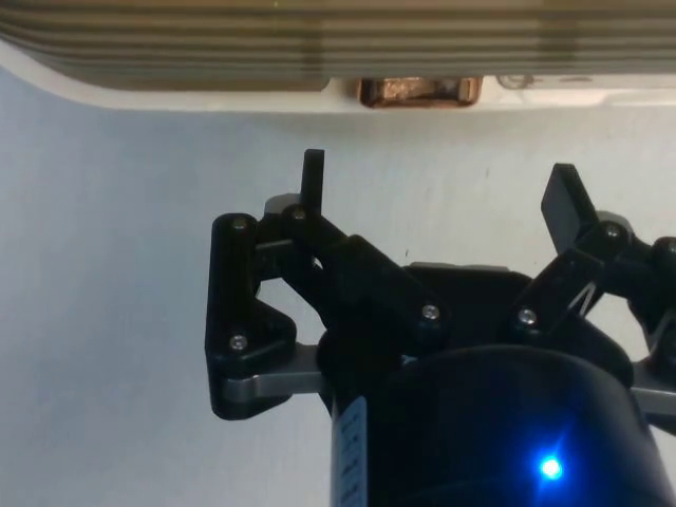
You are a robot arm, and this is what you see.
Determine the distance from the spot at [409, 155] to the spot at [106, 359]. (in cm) 24.8
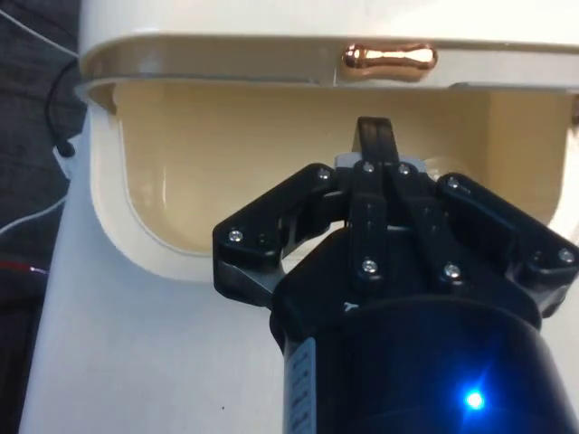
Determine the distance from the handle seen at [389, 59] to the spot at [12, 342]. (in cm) 119.9
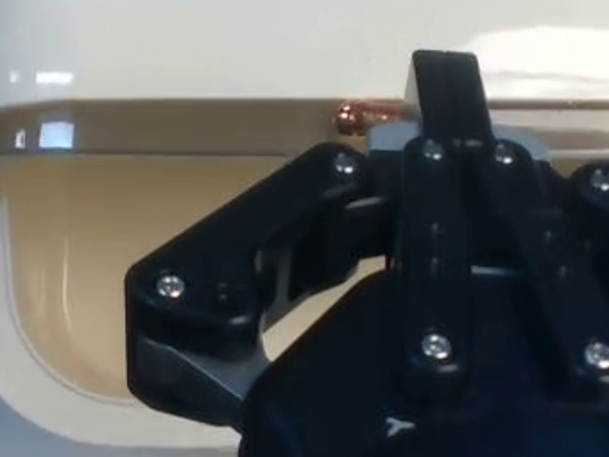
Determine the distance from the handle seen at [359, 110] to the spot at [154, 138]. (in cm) 6.8
